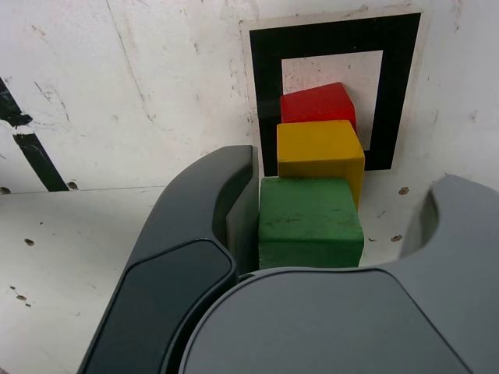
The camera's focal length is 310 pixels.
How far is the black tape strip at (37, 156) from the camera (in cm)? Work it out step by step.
Actual size: about 5.2 cm
Edges: (23, 134), (58, 190)
Apparent size = sqrt((58 - 23)^2 + (190 - 134)^2) = 66 px
Depth = focal length * actual size / apparent size = 310 * 5.2 / 66 = 24.4 cm
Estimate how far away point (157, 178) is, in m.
0.25
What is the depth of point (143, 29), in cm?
18.0
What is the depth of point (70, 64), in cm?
19.5
